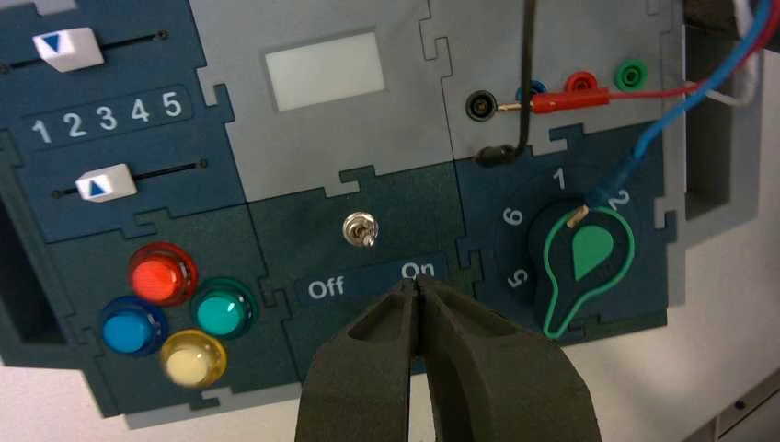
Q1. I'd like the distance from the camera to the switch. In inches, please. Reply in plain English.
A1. Roughly 7.6 inches.

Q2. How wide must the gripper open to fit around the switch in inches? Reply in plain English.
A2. roughly 0.7 inches

